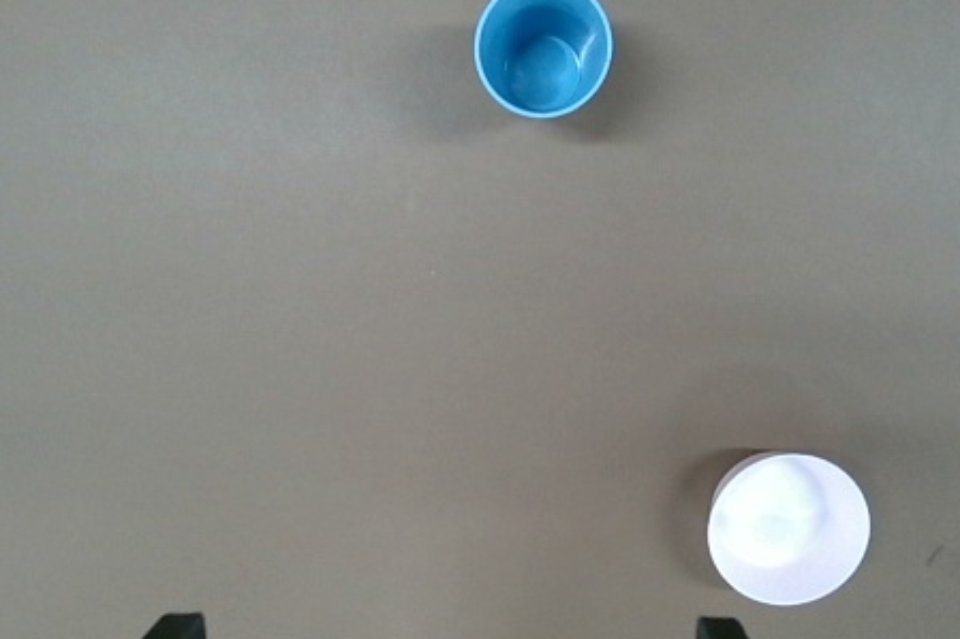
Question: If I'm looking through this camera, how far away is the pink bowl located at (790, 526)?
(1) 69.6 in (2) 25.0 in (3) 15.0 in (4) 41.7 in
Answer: (2)

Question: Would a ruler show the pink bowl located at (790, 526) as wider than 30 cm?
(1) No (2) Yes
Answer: (1)

